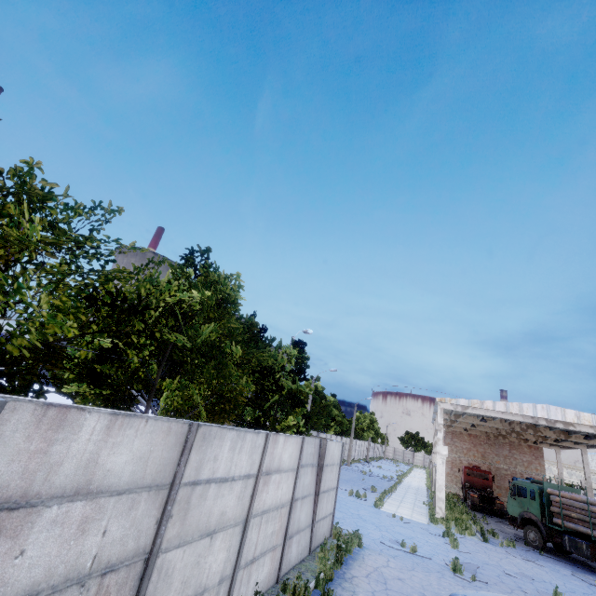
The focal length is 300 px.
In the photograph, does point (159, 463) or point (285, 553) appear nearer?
point (159, 463)

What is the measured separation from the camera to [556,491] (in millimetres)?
18547

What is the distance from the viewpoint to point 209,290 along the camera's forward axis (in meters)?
7.68

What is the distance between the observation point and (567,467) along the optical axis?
61.7 m

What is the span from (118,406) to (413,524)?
1958 centimetres

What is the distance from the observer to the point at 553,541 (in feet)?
63.2

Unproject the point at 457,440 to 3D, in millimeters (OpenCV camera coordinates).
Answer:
(21052, 18843, 39281)

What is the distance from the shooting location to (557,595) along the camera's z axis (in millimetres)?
11445

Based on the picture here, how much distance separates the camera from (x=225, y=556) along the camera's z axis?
19.8 feet

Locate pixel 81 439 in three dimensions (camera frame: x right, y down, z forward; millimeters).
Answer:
(-2515, 1639, 3461)

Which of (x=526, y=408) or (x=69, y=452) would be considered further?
(x=526, y=408)

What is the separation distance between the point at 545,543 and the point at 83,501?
26751 mm

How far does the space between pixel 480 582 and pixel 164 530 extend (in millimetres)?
13755

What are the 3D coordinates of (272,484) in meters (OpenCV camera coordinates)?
(-0.67, 4.90, 7.81)

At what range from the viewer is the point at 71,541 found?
3.40m

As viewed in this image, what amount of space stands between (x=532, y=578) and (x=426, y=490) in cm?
2640

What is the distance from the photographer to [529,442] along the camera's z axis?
36062 mm

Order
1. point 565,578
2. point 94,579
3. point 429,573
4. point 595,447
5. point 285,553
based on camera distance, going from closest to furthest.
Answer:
point 94,579, point 285,553, point 429,573, point 565,578, point 595,447

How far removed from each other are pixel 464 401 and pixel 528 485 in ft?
20.2

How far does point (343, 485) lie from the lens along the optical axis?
86.9 feet

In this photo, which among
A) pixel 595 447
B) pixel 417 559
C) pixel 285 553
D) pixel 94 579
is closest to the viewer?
pixel 94 579

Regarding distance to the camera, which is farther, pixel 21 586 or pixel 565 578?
pixel 565 578

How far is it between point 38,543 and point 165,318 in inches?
191
